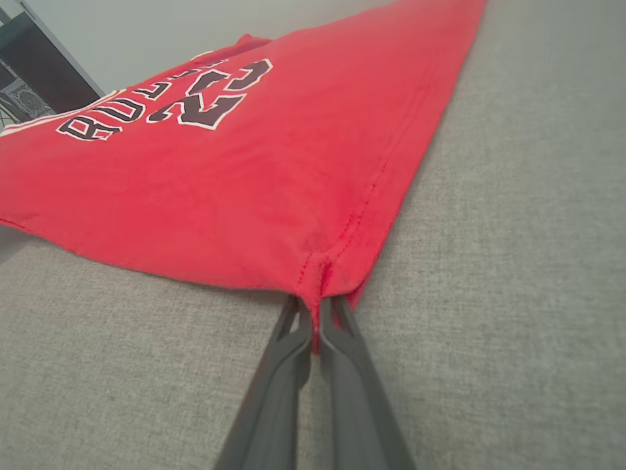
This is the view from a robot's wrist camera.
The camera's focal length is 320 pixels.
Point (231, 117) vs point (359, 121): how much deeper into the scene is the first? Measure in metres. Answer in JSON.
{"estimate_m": 0.049}
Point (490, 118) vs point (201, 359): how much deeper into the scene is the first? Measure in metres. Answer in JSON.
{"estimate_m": 0.028}
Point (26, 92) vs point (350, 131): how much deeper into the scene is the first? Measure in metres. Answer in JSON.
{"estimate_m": 1.108}
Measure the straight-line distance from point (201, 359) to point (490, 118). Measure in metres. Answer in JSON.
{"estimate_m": 0.159}
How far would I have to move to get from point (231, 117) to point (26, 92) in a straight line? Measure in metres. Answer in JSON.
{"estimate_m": 1.585}
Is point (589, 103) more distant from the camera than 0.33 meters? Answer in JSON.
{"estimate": false}
